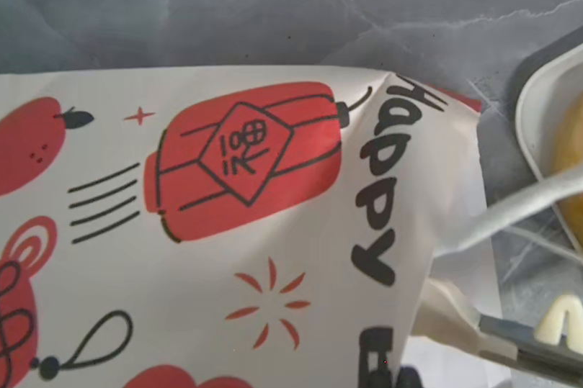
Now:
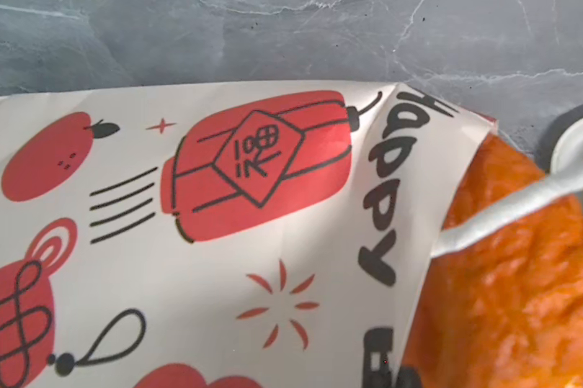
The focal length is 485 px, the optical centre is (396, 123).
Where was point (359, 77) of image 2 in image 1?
[318, 30]
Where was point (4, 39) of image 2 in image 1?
out of view
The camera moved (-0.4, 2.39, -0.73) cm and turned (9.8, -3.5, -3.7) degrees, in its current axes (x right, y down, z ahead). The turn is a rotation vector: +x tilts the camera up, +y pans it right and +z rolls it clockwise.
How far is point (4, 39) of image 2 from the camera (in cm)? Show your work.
Same point in image 1: out of view, so can't triangulate
Estimated depth: about 35.7 cm
